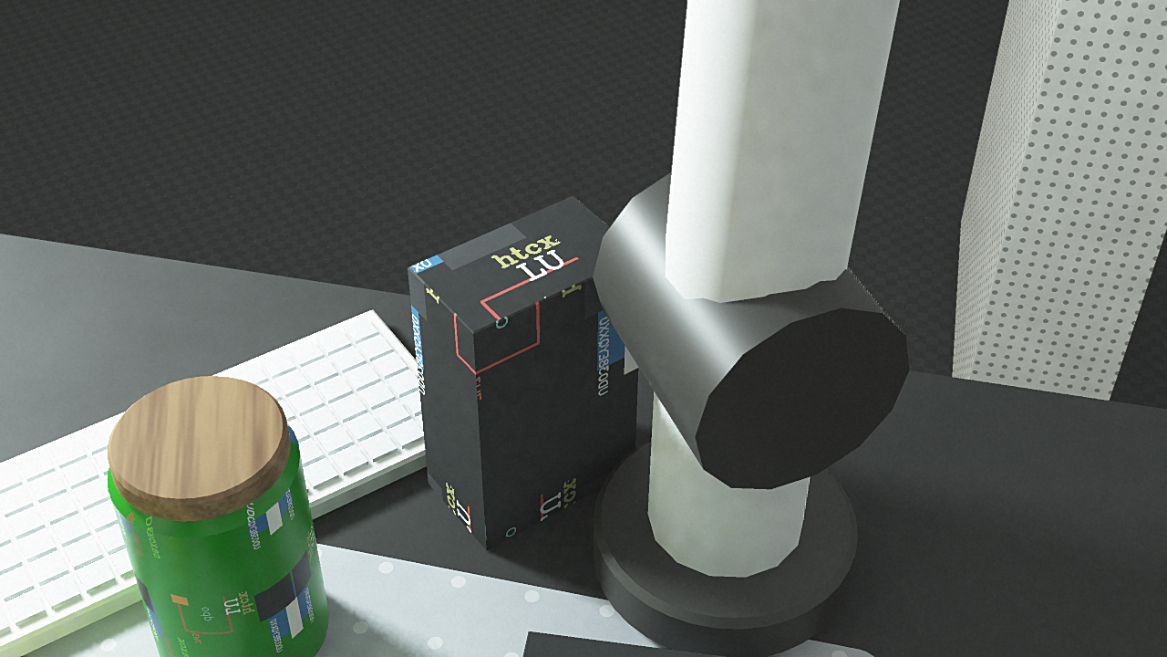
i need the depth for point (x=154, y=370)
Approximately 94.9 centimetres.
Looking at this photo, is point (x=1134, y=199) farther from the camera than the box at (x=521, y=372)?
Yep.
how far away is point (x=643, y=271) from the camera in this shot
Approximately 70.4 centimetres.
